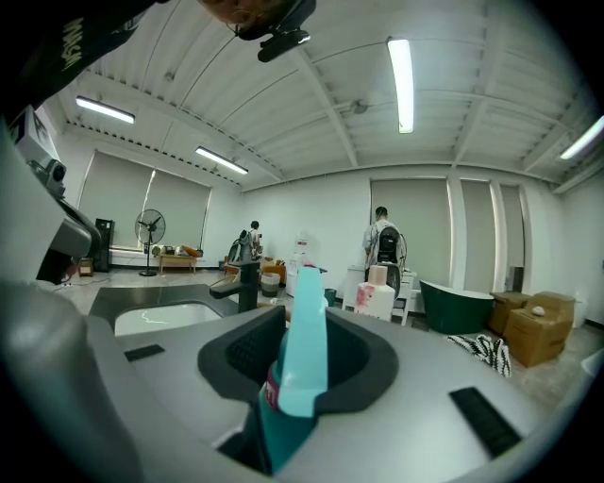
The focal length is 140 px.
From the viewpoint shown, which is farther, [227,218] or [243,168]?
[227,218]

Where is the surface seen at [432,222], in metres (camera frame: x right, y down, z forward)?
(2.342, -0.290, 2.053)

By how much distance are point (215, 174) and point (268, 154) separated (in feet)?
7.259

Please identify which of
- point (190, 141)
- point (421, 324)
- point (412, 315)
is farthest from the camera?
point (190, 141)

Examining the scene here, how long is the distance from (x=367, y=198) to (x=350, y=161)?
2.811ft

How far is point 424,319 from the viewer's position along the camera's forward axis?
1.723m

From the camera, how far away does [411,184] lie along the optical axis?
7.518 ft

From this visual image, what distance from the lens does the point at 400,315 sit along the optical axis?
1.739 m

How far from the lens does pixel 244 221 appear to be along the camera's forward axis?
14.473 feet

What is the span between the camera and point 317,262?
2981mm

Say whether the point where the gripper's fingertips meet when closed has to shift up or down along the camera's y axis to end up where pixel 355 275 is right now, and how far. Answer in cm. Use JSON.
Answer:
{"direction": "down", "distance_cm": 54.2}

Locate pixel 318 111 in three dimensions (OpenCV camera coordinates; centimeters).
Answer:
(20.3, -167.4, 151.9)

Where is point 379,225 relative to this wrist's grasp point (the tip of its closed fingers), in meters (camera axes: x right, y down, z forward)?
(0.992, -0.211, 1.597)

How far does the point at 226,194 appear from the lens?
14.077 ft

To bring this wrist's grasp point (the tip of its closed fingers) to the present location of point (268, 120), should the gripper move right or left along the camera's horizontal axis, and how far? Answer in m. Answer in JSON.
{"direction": "left", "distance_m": 0.542}

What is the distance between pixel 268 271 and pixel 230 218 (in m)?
2.608

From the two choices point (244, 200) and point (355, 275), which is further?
point (244, 200)

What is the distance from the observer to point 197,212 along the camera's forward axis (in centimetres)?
370.0

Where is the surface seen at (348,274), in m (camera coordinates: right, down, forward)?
(0.728, 0.590, 2.188)

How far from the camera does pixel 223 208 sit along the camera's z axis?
4234 mm

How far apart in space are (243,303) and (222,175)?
472.9 centimetres

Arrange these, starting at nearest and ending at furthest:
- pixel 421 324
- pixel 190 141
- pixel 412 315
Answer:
pixel 421 324
pixel 412 315
pixel 190 141

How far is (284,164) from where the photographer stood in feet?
10.509

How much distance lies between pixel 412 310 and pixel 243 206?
5.235 m

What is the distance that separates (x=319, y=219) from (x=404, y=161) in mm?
2053

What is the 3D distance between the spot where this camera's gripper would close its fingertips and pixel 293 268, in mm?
2777

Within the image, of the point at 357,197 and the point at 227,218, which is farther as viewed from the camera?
the point at 227,218
